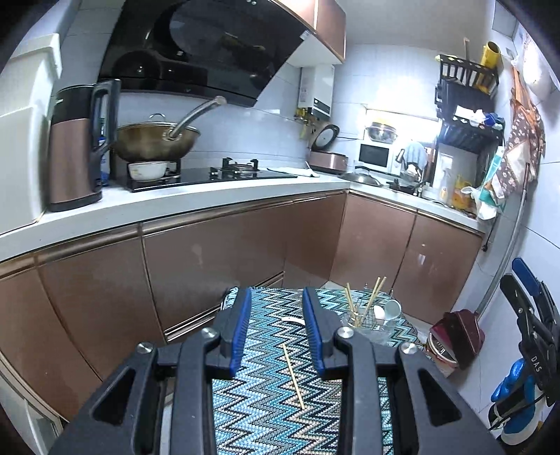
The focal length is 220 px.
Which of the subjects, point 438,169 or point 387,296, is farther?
point 438,169

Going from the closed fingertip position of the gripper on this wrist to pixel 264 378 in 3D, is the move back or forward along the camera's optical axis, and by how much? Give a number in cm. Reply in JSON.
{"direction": "forward", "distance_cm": 26.7}

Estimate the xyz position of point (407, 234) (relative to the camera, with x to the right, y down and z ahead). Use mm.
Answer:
(752, -8, 1075)

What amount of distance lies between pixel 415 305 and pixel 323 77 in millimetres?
1806

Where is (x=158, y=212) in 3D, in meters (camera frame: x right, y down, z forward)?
(-0.254, -0.049, 0.410)

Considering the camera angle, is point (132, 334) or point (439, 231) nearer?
point (132, 334)

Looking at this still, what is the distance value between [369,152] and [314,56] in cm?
89.0

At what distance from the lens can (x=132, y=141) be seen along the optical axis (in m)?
0.463

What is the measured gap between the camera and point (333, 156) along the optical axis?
1.537m

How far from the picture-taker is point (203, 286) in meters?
0.590

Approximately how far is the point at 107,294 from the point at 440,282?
1494mm

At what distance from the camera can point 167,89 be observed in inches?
27.21

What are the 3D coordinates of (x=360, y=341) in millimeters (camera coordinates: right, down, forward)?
(33, 43, 74)

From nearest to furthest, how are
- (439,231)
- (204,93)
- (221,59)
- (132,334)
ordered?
(132,334), (221,59), (204,93), (439,231)

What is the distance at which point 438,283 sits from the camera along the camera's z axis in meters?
0.994

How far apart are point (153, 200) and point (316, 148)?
1559 millimetres

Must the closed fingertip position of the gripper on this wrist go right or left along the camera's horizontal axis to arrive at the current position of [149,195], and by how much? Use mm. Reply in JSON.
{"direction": "left", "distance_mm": 279}

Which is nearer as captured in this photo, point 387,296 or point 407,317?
point 387,296

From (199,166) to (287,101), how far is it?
84.9 cm

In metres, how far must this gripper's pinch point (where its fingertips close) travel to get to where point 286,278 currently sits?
0.862

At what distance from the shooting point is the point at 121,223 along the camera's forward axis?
1.137ft

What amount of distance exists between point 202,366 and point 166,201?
42.9 centimetres

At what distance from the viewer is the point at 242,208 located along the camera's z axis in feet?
2.019

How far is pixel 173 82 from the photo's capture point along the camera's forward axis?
0.676 metres

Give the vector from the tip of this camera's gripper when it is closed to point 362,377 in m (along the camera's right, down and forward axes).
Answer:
(0.030, 0.014, -0.073)

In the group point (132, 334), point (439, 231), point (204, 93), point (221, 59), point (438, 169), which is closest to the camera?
point (132, 334)

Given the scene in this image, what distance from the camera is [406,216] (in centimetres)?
106.1
